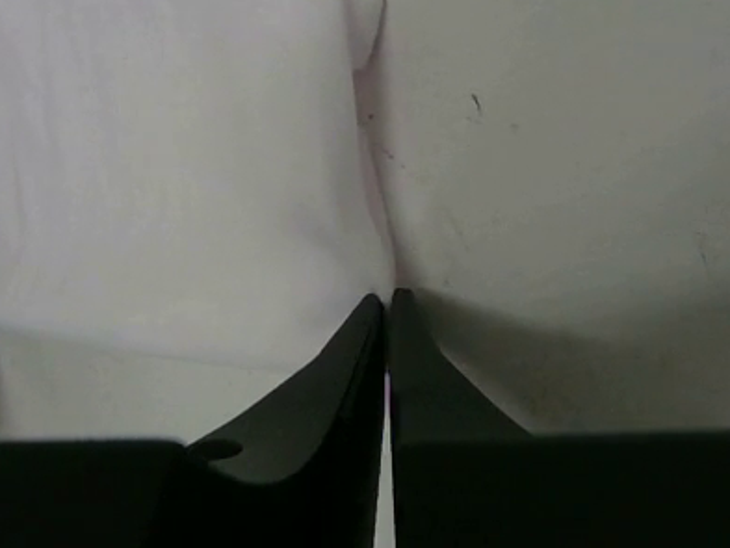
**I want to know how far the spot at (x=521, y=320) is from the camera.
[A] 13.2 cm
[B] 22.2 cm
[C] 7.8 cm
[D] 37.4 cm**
A

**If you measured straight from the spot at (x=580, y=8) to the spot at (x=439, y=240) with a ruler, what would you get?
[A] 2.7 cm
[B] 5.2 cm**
B

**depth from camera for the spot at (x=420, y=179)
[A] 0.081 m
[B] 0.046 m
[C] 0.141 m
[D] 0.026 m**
C

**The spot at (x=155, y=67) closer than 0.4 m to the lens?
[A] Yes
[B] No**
A

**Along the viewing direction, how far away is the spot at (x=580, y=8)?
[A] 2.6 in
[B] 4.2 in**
B

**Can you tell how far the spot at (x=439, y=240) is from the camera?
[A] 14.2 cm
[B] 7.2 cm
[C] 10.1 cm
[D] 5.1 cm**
A

